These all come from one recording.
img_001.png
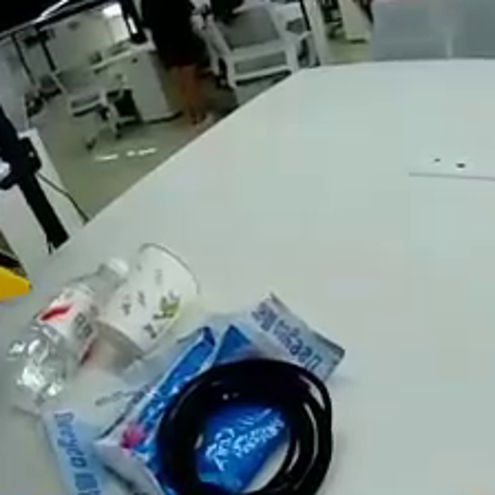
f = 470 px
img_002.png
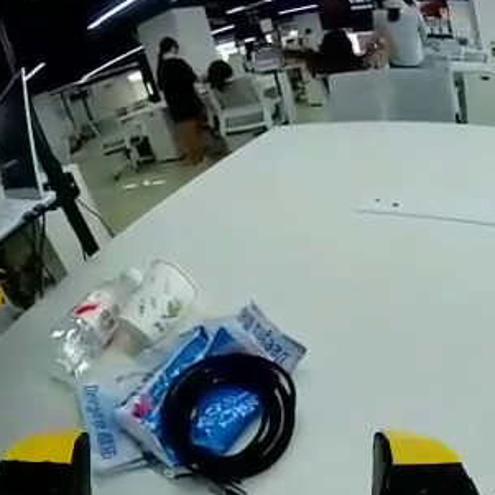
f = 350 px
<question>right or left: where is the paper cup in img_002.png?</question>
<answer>left</answer>
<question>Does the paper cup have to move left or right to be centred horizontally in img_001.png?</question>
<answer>right</answer>
